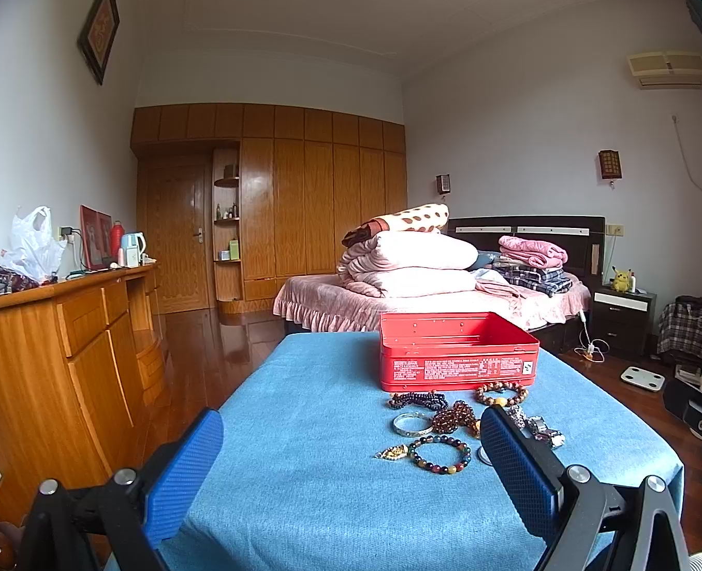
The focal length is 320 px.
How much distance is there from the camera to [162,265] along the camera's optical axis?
137.49 inches

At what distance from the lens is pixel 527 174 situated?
2641mm

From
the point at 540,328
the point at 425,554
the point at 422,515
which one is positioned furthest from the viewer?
the point at 540,328

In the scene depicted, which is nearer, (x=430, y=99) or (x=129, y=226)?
(x=129, y=226)

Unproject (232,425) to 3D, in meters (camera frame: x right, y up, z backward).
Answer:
(-0.145, -0.166, -0.339)

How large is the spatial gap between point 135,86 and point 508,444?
4.264m

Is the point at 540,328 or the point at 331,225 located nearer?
the point at 540,328

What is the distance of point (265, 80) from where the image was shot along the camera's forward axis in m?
3.304

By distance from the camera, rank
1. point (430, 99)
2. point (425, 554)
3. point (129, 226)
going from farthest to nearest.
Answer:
1. point (430, 99)
2. point (129, 226)
3. point (425, 554)

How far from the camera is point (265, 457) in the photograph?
284mm

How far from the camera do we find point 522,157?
267.0cm

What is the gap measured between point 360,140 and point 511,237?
2.706 m

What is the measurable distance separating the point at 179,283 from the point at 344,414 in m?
3.875

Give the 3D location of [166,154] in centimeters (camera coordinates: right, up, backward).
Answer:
(-227.3, 168.4, -324.4)

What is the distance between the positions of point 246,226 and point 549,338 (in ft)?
10.338

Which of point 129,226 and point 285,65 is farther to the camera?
point 285,65

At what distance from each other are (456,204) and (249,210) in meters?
2.397

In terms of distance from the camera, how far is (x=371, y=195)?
162.21 inches

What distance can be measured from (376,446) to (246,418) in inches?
6.50

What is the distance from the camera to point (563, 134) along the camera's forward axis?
7.237 feet

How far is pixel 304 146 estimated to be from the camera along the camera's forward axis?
3645 mm

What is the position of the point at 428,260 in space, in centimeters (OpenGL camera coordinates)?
(38.4, 12.5, -154.3)

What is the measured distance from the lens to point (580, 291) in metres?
1.941
